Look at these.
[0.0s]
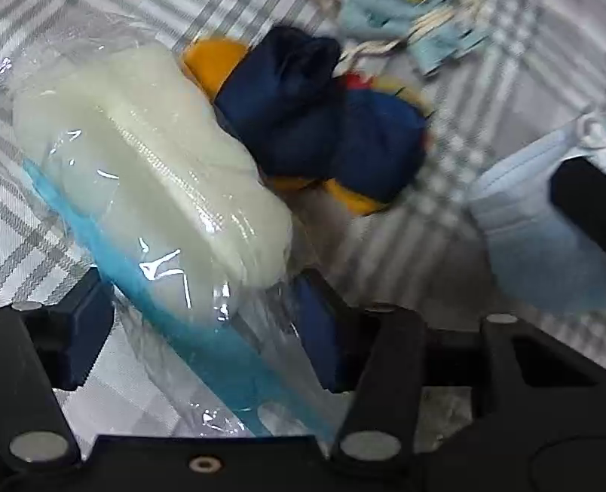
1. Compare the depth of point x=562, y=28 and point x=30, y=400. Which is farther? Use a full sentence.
Comparing how far point x=562, y=28 and point x=30, y=400 are from the camera, the farther is point x=562, y=28.
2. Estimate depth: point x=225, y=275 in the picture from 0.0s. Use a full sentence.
Point x=225, y=275 in the picture from 0.0s has a depth from the camera of 4.9 inches.
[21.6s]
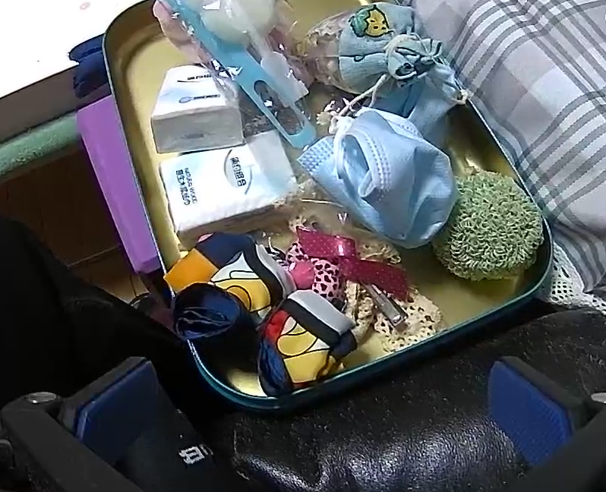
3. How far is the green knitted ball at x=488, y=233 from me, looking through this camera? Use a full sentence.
The image puts the green knitted ball at x=488, y=233 at a depth of 10.8 inches.
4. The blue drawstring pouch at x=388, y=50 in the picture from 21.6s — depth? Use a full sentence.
The distance between the lens and the blue drawstring pouch at x=388, y=50 in the picture from 21.6s is 11.2 inches.
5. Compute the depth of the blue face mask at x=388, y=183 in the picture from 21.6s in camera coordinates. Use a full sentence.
The blue face mask at x=388, y=183 in the picture from 21.6s sits 9.4 inches from the camera.
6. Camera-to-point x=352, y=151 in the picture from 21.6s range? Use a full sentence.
The estimated depth of point x=352, y=151 in the picture from 21.6s from the camera is 10.3 inches.
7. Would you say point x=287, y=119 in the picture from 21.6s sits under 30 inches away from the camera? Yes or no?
Yes.
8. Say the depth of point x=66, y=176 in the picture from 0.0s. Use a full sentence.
Relative to the camera, point x=66, y=176 in the picture from 0.0s sits at a depth of 4.9 inches.
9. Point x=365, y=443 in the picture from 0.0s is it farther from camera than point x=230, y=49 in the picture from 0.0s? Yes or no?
No.
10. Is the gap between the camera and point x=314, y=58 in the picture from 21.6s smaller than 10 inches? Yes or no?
No.
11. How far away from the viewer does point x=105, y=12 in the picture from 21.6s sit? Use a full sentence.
The distance from the camera to point x=105, y=12 in the picture from 21.6s comes out to 17.2 inches.
